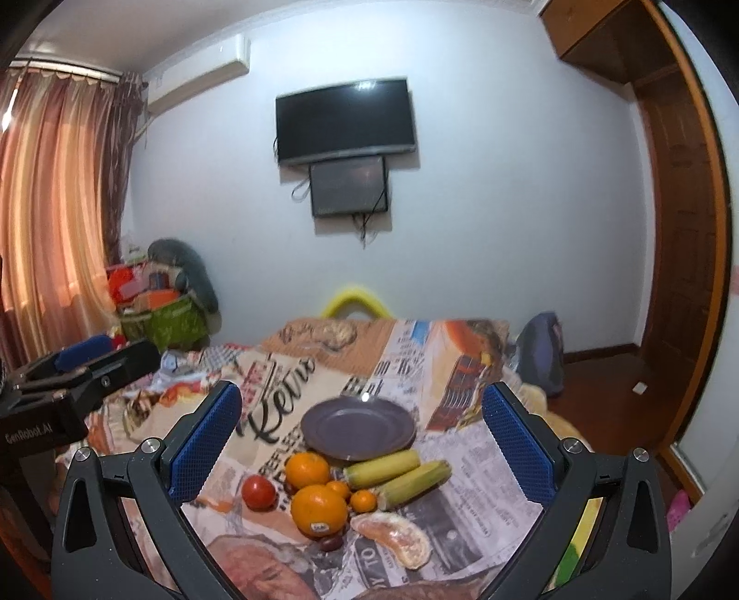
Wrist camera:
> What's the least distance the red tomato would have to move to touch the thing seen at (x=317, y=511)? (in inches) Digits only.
1.9
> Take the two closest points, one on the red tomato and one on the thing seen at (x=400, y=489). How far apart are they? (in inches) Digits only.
5.2
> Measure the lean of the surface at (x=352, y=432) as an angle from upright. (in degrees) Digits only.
81
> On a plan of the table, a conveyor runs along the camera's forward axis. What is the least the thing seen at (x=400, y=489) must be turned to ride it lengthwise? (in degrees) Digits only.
59
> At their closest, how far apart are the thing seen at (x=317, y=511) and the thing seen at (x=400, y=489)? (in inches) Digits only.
1.8
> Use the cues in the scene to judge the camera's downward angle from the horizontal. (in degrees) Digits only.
17
